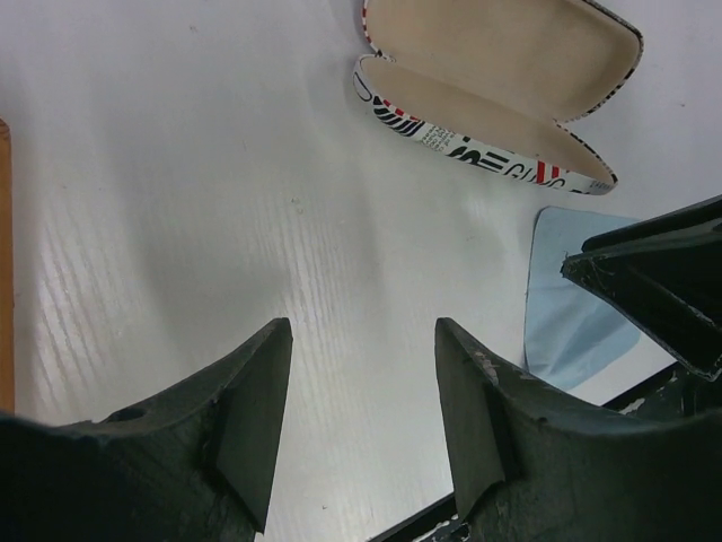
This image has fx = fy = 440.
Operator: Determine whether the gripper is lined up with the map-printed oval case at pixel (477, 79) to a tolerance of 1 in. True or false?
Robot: False
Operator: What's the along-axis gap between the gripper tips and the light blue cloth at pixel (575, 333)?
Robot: 3.1 in
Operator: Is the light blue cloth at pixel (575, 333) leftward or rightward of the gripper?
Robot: Right
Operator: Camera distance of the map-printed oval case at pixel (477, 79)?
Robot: 9.7 in
